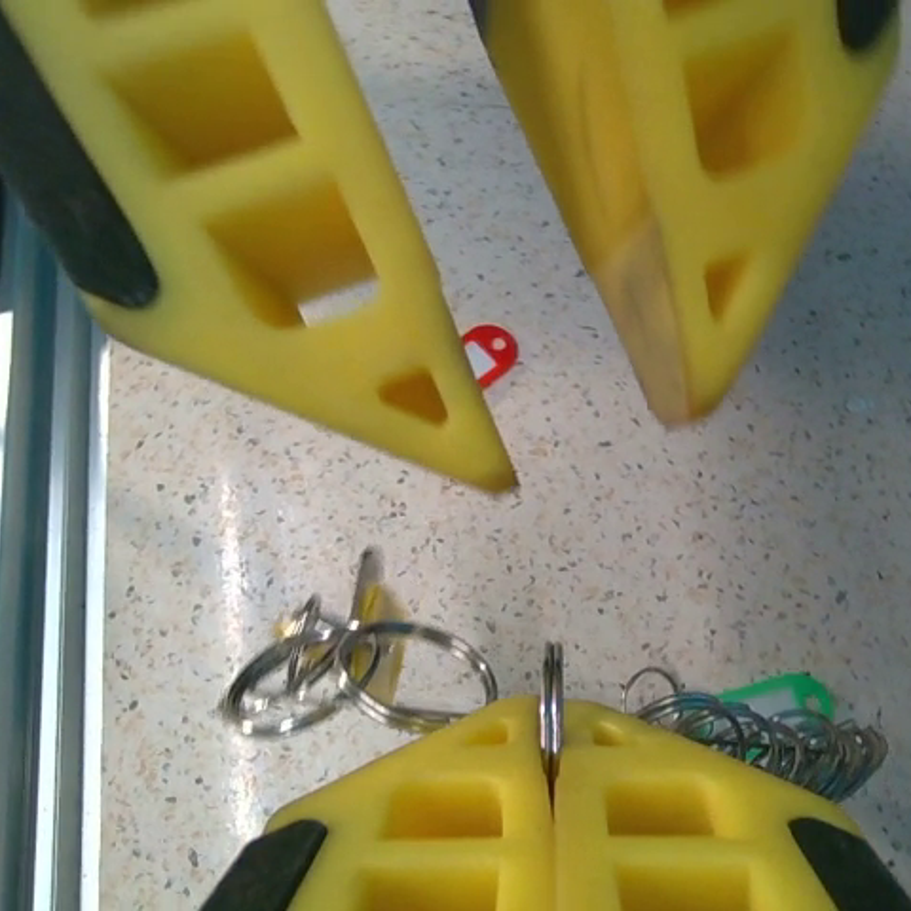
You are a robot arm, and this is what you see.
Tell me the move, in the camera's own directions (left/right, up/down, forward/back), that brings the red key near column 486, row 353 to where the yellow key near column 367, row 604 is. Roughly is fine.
4 cm to the left, then 9 cm down, then 3 cm back.
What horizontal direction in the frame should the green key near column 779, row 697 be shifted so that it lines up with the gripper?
Left.
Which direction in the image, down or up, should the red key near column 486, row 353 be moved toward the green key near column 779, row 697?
Down.
